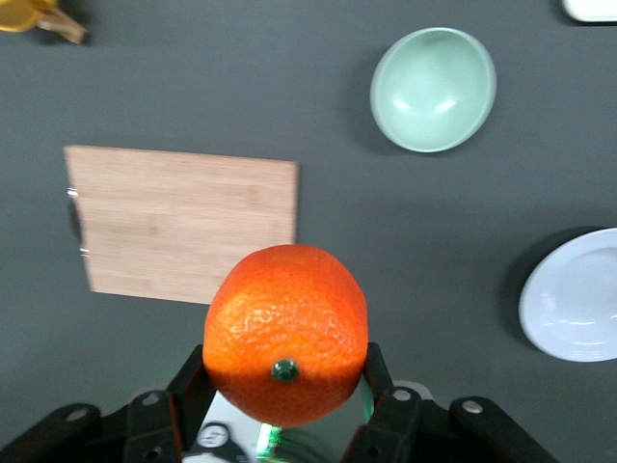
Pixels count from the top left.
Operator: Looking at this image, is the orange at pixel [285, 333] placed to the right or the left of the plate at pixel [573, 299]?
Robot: left
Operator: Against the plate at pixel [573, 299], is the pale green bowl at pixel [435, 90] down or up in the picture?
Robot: up
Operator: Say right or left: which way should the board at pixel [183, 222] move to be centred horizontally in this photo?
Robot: right
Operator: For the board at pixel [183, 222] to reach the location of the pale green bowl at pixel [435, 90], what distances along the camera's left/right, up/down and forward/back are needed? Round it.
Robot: 14 inches right / 6 inches up / 4 inches back
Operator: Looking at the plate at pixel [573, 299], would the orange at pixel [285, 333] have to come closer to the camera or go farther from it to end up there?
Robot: farther
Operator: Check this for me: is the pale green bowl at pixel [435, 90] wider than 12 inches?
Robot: no
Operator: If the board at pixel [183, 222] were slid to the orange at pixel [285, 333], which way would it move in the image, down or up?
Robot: down
